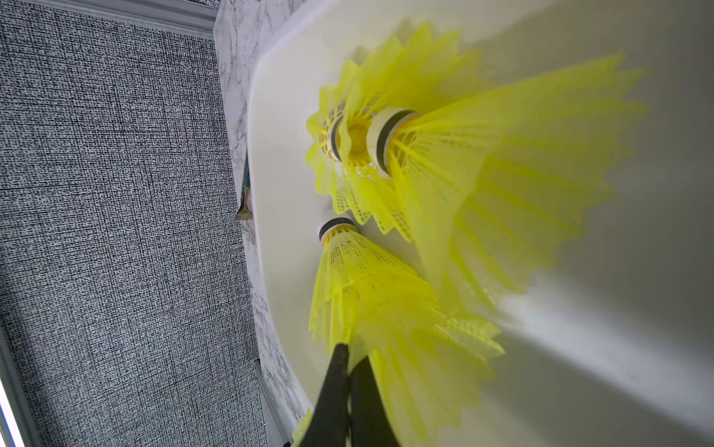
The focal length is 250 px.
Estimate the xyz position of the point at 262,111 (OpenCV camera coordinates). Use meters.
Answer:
(-0.051, -0.059, 0.151)

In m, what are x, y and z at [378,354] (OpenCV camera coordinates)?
(0.011, 0.048, 0.094)

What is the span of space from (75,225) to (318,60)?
1.872 feet

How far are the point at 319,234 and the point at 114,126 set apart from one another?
50.3 centimetres

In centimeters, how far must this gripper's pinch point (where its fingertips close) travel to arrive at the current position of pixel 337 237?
8.5

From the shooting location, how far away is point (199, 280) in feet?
1.838

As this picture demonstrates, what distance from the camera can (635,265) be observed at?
0.068 meters

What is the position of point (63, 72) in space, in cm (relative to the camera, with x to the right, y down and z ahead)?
(-46.7, -22.0, 40.9)

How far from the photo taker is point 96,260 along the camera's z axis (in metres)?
0.460

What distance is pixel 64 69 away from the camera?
16.09 inches

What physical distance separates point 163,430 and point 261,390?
21.1 centimetres

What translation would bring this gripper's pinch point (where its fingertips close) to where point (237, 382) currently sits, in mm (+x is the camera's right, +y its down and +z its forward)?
(-282, 341, 539)

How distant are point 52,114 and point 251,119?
1.656 ft

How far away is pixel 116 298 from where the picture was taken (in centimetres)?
48.3

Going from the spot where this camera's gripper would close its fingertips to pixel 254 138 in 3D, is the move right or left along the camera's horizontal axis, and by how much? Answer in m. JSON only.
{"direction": "left", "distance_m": 0.060}

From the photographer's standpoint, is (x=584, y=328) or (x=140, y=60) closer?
(x=584, y=328)

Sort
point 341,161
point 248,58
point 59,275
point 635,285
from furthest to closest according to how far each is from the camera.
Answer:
point 59,275
point 248,58
point 341,161
point 635,285

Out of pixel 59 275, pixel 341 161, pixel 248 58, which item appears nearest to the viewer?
pixel 341 161

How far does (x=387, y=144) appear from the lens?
98 mm

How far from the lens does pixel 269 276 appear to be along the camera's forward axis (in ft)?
0.633

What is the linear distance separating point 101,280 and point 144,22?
0.449 metres

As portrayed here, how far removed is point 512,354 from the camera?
10.1 cm

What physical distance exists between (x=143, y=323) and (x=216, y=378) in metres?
0.212

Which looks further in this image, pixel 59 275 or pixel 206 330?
pixel 206 330

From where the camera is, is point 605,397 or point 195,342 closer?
point 605,397

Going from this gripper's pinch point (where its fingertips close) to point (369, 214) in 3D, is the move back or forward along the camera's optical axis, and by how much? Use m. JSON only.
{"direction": "forward", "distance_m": 0.039}

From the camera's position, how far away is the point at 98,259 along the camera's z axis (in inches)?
18.19
